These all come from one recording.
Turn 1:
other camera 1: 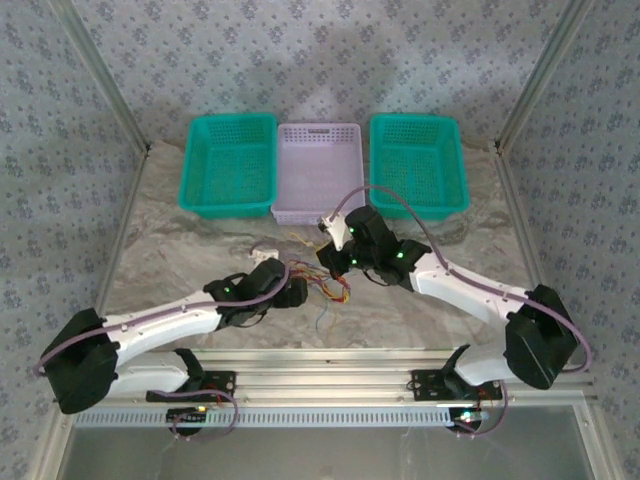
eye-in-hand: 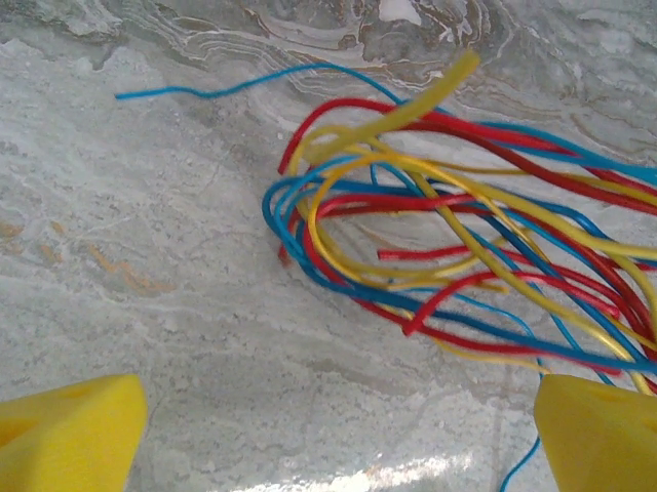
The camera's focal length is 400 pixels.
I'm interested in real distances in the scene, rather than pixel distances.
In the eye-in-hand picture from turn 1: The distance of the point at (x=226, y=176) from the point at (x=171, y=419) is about 9 centimetres.
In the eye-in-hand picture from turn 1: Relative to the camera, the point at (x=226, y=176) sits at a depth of 16 centimetres.
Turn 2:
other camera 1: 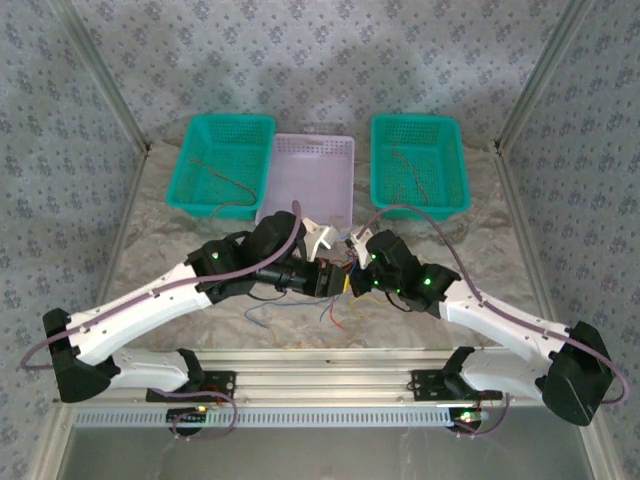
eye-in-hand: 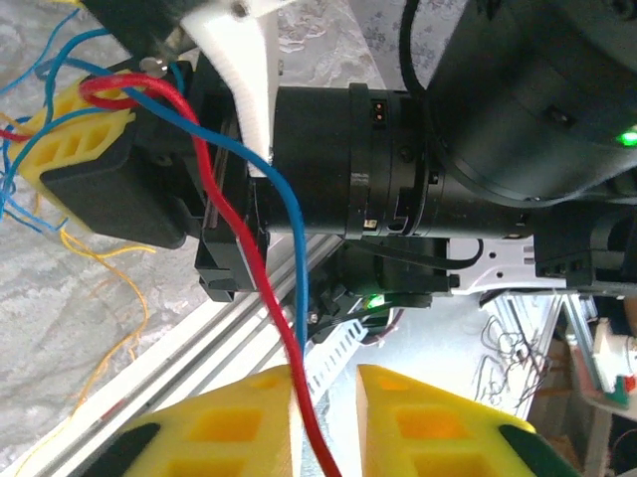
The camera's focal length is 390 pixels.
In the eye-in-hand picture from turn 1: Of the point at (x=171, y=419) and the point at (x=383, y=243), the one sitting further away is the point at (x=383, y=243).
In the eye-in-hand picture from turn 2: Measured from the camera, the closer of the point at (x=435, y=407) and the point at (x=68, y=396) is the point at (x=435, y=407).
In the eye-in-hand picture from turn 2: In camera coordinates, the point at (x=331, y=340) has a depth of 46 centimetres.
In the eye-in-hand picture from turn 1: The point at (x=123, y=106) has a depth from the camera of 15 centimetres.
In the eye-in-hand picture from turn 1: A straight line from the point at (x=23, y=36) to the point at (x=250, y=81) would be 8 centimetres long.
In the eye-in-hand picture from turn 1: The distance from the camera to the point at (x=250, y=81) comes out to 17 centimetres.
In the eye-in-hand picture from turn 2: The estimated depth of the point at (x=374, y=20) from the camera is 62 centimetres.
